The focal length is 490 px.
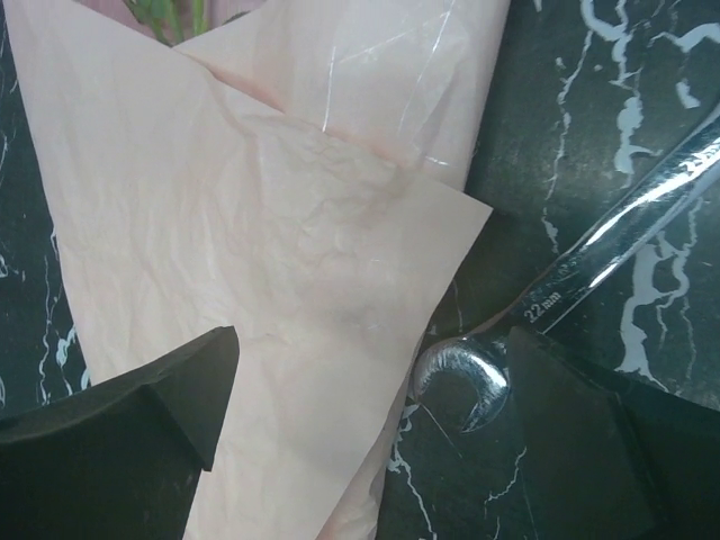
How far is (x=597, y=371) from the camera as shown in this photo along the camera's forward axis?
3.91 inches

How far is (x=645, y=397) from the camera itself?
3.32 inches

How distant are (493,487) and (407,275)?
11.6 cm

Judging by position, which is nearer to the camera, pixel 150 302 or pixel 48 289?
pixel 150 302

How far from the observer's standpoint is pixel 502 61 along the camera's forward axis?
0.666ft

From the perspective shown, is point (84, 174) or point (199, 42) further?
point (84, 174)

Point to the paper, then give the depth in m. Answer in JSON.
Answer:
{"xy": [237, 204], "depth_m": 0.227}

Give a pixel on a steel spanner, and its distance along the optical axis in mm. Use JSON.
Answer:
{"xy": [630, 214], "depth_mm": 187}

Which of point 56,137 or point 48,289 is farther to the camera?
point 48,289

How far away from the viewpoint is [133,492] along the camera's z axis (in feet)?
0.285

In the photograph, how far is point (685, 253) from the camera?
0.181m

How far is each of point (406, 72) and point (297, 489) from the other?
179 mm

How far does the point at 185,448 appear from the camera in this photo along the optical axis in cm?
11.0

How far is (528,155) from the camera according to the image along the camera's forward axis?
20.2 cm

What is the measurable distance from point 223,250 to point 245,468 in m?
0.104

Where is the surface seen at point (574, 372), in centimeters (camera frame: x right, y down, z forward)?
(4.4, 2.1, 9.8)

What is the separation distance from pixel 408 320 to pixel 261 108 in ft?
0.363

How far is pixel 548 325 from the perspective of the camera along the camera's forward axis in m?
0.205

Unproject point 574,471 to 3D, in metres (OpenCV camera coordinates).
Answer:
(0.045, 0.042, 0.099)
